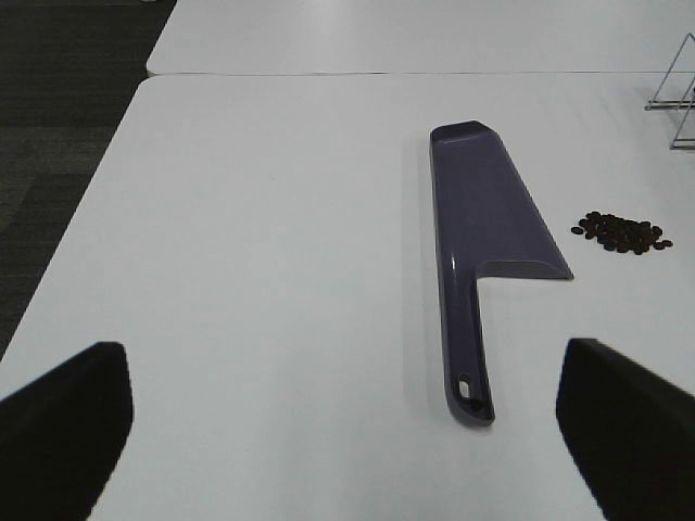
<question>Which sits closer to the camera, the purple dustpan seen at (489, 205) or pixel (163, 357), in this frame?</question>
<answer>Pixel (163, 357)</answer>
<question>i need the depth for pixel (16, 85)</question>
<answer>About 1.973 m</answer>
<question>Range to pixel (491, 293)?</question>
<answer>About 0.449 m</answer>
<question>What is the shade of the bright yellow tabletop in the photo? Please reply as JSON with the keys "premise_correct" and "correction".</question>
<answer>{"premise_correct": false, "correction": "The tabletop is white, not bright yellow."}</answer>
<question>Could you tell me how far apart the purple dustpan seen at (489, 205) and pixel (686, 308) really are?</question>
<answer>About 0.179 m</answer>
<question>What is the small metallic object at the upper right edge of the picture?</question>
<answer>It is part of a metal wire rack or stand, only partly in view.</answer>
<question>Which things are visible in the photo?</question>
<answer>The photo shows a dark dustpan, a small pile of dark brown beans, part of a metal wire rack, a white table surface, a dark floor and two black gripper fingers.</answer>
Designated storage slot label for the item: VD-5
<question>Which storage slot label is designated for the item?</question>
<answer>The designated storage slot label is VD-5.</answer>
